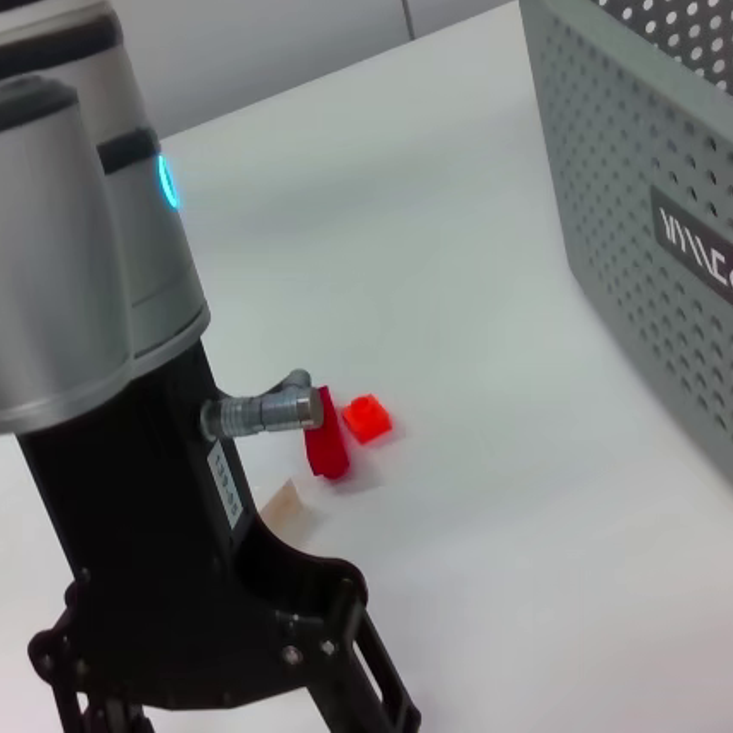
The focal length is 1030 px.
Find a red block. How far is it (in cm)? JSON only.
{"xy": [367, 417], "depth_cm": 42.6}
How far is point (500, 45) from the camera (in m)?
0.67
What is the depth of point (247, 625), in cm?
23.8
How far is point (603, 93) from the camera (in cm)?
31.5
